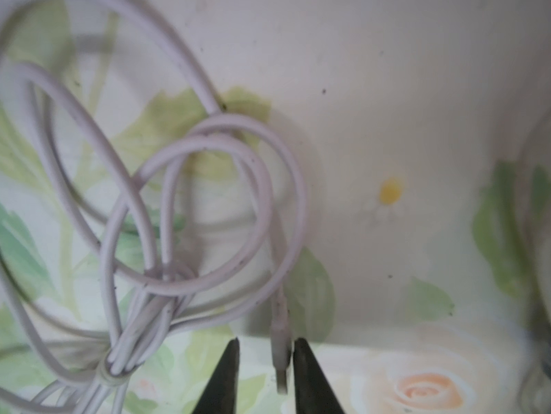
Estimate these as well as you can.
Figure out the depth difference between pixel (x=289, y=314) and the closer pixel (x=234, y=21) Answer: Pixel (x=289, y=314) is farther by 1.2 in.
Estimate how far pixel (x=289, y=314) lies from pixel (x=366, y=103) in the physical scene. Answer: It comes to 3.2 in.
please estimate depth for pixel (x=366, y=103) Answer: It's 2.9 in away.
